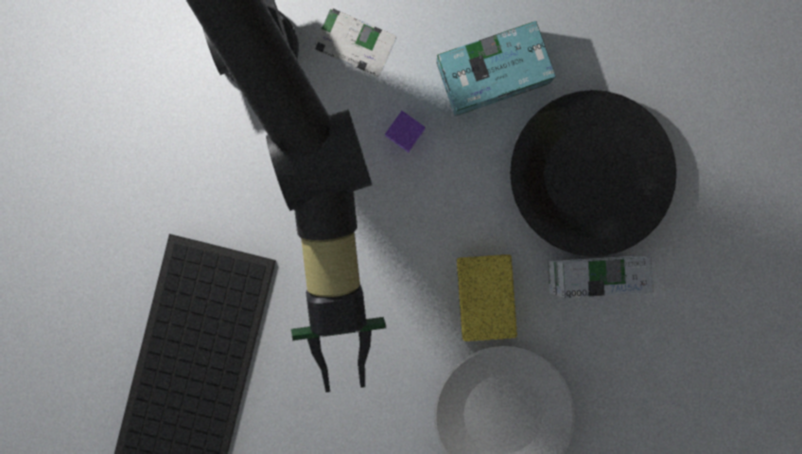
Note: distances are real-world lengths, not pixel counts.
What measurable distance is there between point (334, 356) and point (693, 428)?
435 mm

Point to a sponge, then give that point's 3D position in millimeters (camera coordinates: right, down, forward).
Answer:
(486, 297), at (100, 82, 1627)

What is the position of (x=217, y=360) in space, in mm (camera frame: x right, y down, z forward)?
(-217, 158, 1644)

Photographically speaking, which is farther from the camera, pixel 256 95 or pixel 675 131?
pixel 675 131

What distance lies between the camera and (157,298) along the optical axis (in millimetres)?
1648

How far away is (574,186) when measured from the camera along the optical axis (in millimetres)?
1657

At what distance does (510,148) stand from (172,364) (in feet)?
1.557

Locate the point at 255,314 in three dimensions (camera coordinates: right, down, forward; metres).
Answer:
(-0.171, 0.103, 1.647)

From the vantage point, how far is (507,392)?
1654 mm

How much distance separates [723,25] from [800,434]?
19.49 inches

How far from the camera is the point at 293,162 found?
1.276 m

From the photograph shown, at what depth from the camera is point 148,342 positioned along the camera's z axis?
1.647 meters

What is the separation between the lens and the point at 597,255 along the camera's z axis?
1.635 m

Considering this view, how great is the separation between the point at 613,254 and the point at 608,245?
2.4 centimetres

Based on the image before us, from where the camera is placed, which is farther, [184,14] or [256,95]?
[184,14]

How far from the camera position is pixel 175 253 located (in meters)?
1.646

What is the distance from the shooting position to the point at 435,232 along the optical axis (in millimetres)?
1661

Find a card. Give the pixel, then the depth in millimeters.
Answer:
[355,42], 1664 millimeters
